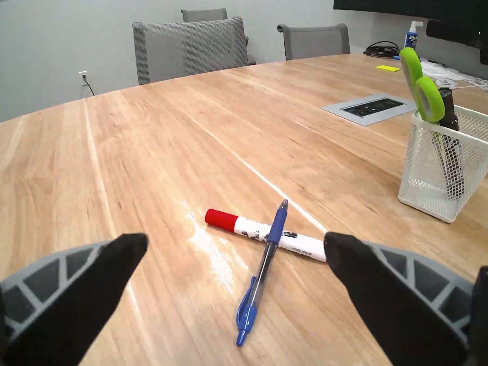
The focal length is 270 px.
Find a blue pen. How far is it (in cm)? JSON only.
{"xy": [250, 302], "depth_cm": 19.9}
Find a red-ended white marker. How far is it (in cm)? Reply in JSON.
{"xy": [301, 244], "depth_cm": 24.5}
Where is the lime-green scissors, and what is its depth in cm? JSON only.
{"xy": [423, 88], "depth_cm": 21.1}
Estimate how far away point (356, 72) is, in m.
0.909
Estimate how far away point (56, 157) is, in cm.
43.0
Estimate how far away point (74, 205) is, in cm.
32.0
